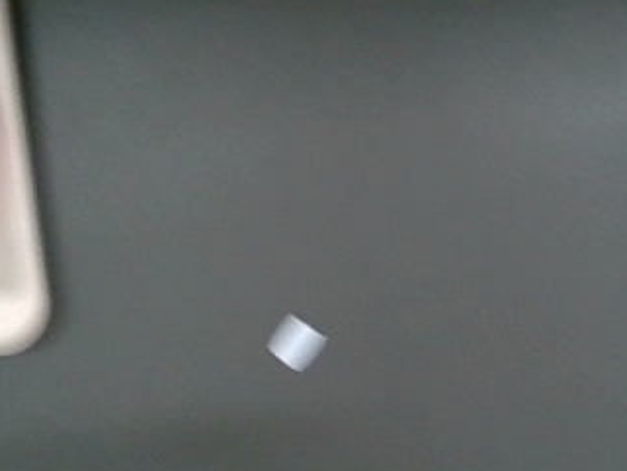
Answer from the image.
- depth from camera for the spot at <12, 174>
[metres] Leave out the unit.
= 0.541
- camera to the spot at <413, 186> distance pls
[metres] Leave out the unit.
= 0.500
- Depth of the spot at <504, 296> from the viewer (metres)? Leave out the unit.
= 0.493
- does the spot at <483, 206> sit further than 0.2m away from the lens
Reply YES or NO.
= YES
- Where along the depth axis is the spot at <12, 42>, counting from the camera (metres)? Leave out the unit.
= 0.539
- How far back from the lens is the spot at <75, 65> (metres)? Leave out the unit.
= 0.534
